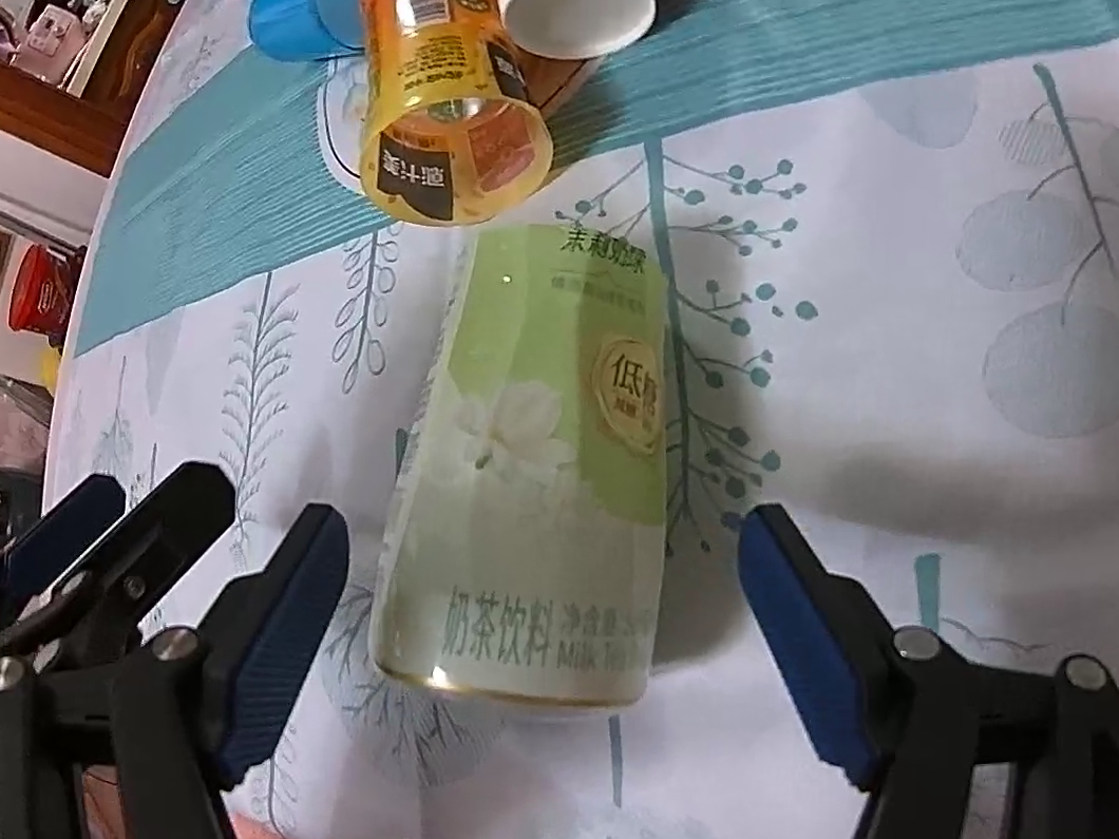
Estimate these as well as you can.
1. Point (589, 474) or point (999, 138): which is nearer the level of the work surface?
Point (999, 138).
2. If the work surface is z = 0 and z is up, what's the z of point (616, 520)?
Approximately 4.4 cm.
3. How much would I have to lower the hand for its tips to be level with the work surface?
Approximately 4.8 cm.
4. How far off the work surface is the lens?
Approximately 16.1 cm.
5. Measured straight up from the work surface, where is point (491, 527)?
Approximately 6.2 cm.
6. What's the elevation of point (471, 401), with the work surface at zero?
Approximately 6.0 cm.
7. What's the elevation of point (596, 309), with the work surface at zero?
Approximately 4.6 cm.
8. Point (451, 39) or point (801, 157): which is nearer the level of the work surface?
Point (801, 157).
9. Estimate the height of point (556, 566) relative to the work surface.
Approximately 5.5 cm.
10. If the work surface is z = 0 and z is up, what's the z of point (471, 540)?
Approximately 6.3 cm.
